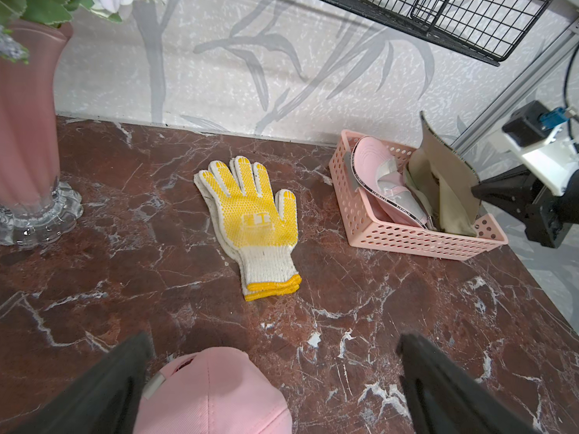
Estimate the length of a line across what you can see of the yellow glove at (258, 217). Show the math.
Physical size ≈ 23.1 cm
Edge pixels: (236, 157), (285, 292)
Size in the image = sqrt((285 - 236)^2 + (292 - 157)^2) = 144 px
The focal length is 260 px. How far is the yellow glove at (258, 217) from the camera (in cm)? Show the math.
Distance = focal length * physical size / size in the image = 260 * 23.1 / 144 = 41.7 cm
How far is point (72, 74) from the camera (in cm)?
41.3
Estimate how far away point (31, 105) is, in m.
0.207
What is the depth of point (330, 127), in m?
0.621
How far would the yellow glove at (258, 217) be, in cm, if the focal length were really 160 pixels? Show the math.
Distance = focal length * physical size / size in the image = 160 * 23.1 / 144 = 25.7 cm
